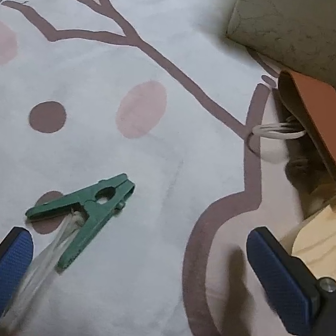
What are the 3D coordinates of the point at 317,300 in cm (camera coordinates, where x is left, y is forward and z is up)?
(-4.8, 6.3, -4.1)

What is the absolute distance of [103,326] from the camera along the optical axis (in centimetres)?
9.4

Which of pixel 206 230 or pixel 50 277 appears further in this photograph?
pixel 206 230

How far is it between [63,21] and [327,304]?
233 mm

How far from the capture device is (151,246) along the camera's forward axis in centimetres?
11.6

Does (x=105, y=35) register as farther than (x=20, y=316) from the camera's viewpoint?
Yes

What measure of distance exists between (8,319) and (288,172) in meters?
0.173

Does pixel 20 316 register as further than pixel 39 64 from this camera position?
No

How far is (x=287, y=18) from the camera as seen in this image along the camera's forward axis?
181mm

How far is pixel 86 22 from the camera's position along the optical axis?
17.7cm

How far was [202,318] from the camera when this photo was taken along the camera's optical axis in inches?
4.17

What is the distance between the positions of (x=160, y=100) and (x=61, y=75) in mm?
66

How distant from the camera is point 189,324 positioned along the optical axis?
0.340ft

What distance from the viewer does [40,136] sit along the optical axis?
0.125 m

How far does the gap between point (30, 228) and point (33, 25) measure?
6.16 inches

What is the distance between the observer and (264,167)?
0.150 metres

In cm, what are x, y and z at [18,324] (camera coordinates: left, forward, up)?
(6.2, 8.3, -7.0)
